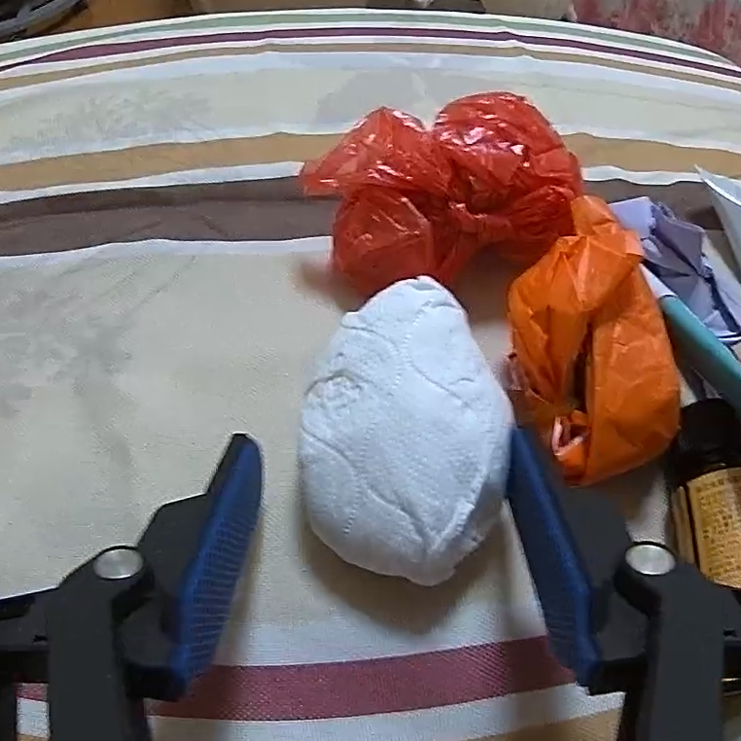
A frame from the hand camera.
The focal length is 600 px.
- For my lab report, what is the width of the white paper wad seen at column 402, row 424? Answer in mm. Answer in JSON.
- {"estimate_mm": 40}
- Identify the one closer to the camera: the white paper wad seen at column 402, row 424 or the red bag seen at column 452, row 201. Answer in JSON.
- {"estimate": "white paper wad"}
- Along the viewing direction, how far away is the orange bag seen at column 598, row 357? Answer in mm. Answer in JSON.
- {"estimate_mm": 120}
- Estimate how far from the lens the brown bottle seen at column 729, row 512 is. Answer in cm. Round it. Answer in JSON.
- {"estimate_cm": 11}
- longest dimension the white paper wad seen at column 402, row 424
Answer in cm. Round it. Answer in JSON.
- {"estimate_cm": 6}
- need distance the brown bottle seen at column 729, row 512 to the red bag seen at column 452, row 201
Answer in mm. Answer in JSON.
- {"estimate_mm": 103}
